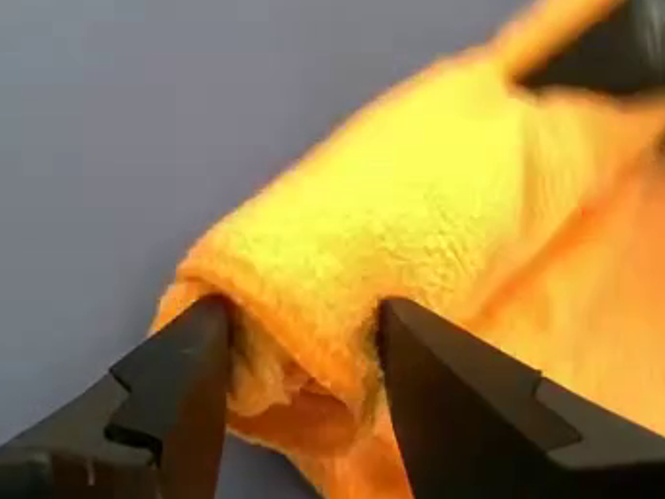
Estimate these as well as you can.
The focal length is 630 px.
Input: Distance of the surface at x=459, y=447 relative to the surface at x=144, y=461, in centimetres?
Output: About 4.0 cm apart.
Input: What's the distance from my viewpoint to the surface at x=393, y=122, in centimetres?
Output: Its depth is about 14.3 cm.
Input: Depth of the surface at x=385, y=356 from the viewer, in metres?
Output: It's roughly 0.104 m from the lens.
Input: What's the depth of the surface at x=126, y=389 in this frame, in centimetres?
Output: 6.8 cm, roughly.
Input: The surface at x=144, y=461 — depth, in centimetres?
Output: Roughly 5.5 cm.
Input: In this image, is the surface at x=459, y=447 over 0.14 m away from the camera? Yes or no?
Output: no
